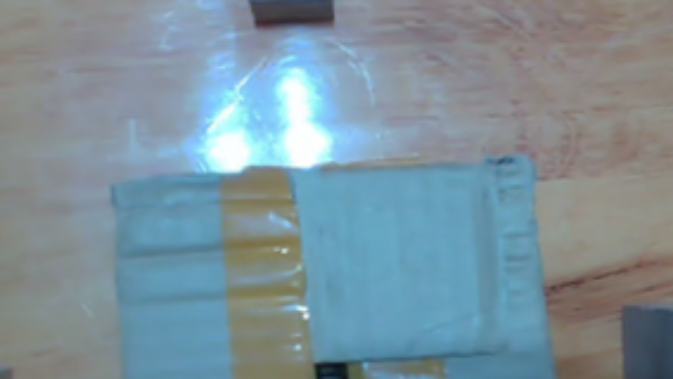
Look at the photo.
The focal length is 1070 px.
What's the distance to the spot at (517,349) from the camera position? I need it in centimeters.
27.0 centimeters
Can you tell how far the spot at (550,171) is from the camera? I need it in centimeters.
38.7 centimeters
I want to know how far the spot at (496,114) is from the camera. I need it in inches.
15.3 inches
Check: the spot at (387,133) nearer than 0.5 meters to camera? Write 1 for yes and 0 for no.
1
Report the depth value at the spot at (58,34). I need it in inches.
15.2 inches
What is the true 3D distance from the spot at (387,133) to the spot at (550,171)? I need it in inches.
2.4 inches
